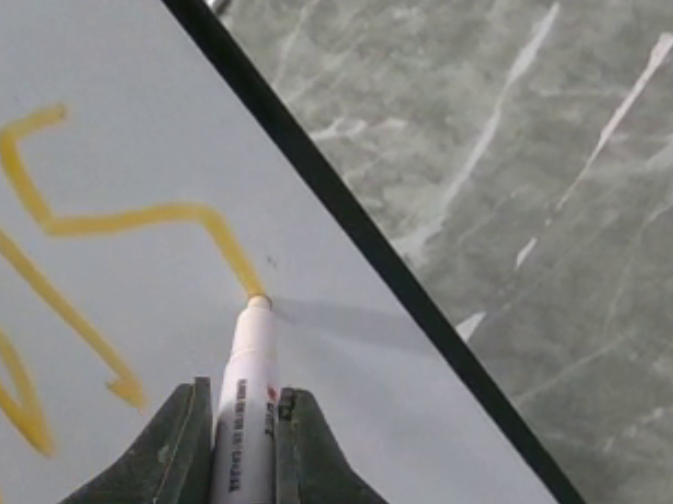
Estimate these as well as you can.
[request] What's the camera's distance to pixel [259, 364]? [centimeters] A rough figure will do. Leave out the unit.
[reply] 15
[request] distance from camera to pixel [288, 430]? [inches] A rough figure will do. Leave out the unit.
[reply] 5
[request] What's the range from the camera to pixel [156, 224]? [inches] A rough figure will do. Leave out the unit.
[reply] 7
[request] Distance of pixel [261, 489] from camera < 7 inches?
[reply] Yes
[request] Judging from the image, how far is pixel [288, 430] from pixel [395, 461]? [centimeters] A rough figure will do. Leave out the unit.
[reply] 9
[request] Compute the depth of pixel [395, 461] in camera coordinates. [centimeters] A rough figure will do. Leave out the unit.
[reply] 21
